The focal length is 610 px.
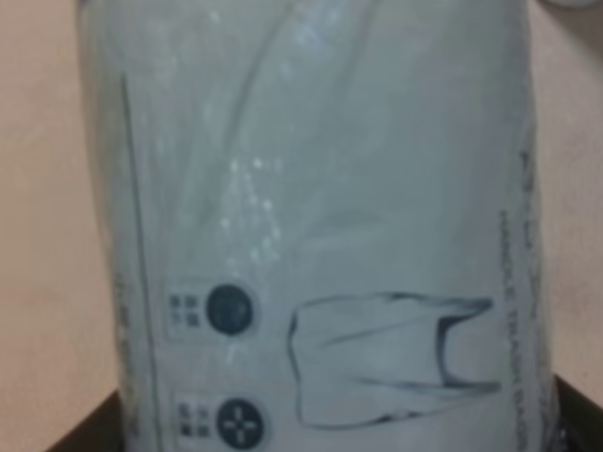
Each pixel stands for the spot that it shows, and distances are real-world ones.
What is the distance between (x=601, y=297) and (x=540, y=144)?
0.09m

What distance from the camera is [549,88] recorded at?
1.179ft

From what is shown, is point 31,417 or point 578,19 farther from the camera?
point 578,19

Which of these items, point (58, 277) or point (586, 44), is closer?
point (58, 277)

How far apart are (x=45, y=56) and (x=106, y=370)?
0.17 metres

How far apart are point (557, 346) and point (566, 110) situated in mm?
138

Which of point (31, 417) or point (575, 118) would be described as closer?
point (31, 417)

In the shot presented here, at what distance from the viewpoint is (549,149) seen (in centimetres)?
34.7

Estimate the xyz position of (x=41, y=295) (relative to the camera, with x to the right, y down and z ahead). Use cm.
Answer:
(-12.8, 3.4, 30.7)

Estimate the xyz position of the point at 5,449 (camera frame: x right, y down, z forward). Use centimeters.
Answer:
(-13.7, 10.3, 28.7)

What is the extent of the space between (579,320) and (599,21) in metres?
0.19

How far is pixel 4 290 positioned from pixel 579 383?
0.947 feet

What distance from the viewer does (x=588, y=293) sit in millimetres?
321

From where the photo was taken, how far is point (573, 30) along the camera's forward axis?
14.63 inches

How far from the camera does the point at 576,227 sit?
33.3 cm

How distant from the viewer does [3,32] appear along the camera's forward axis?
0.34 metres

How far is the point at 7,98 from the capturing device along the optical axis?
1.096 feet

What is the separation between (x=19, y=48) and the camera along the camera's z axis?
34.2 cm

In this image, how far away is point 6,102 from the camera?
334 mm

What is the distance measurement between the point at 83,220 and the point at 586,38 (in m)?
0.31

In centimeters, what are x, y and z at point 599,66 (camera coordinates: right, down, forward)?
(17.8, -9.5, 36.6)
